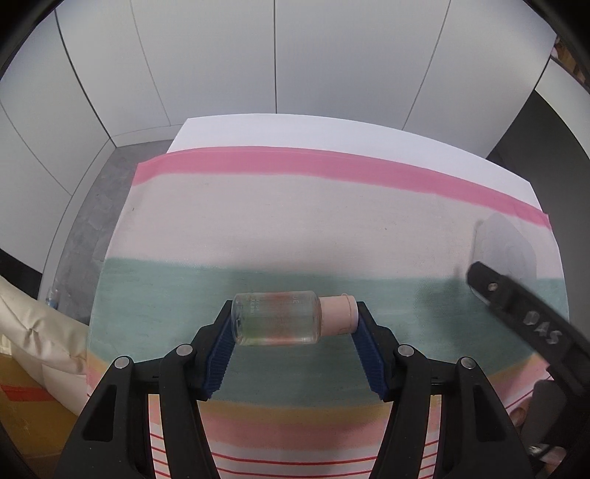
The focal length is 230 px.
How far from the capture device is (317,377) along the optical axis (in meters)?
0.12

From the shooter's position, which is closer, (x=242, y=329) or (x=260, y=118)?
(x=242, y=329)

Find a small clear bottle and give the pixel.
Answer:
(276, 322)

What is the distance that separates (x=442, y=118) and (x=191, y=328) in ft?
2.99

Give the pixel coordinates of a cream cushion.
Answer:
(33, 339)

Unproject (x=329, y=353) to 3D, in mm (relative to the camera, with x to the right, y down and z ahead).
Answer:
(21, 62, 126)

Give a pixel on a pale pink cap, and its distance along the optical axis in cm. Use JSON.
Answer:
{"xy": [339, 313], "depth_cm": 10.3}

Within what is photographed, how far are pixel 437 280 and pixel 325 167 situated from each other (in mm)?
127

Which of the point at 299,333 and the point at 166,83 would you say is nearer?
the point at 299,333

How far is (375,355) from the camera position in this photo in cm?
7.5

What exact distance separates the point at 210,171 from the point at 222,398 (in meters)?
0.17

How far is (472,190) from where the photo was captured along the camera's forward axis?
18.4 cm

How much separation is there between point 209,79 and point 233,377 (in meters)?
0.84

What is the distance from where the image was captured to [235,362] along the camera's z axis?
0.12 metres

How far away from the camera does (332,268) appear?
0.479 ft

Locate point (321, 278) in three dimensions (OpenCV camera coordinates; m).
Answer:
(0.018, 0.019, 0.143)

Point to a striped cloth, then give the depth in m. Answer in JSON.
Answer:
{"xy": [295, 221], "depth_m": 0.159}

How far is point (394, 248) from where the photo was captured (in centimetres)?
15.3

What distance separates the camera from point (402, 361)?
0.224ft

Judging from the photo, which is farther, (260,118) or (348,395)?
(260,118)

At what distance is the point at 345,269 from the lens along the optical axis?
14.6 centimetres

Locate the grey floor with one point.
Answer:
(96,206)
